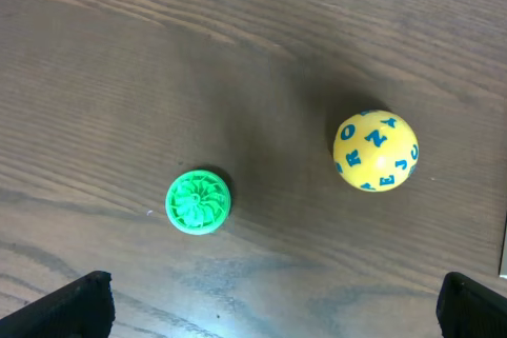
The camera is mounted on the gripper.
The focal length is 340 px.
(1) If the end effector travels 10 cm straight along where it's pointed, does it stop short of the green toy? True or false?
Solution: true
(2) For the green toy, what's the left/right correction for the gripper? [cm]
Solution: left by 5.7
